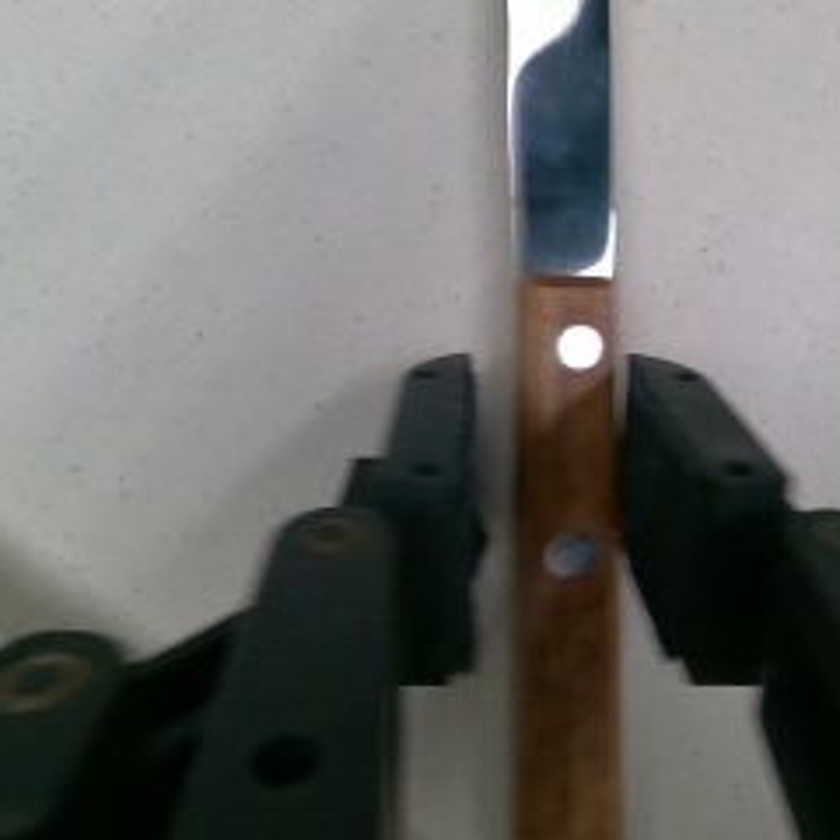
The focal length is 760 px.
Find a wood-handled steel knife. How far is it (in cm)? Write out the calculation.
Position in the image: (565, 649)
Edges: (519, 420), (610, 419)
Apparent span = √((610 - 519)² + (420 - 419)²) = 91 px
True span ≈ 1.1 cm
Depth = focal length · true span / apparent span = 760 · 1.1 / 91 = 9.2 cm
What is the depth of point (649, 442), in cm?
8.6
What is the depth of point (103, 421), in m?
0.109
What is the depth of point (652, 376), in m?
0.095
